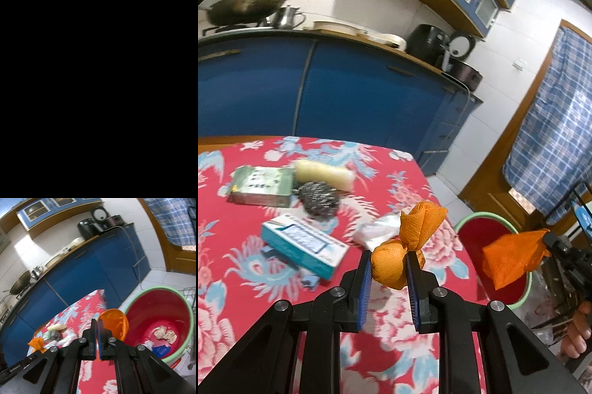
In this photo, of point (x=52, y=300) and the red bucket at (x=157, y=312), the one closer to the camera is the red bucket at (x=157, y=312).
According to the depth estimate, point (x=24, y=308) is 572mm from the camera.
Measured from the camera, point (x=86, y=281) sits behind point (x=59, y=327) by 459mm.
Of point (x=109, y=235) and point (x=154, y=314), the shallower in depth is point (x=154, y=314).
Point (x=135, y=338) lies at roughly 365mm from the camera.
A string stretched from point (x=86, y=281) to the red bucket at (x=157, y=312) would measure 618mm.
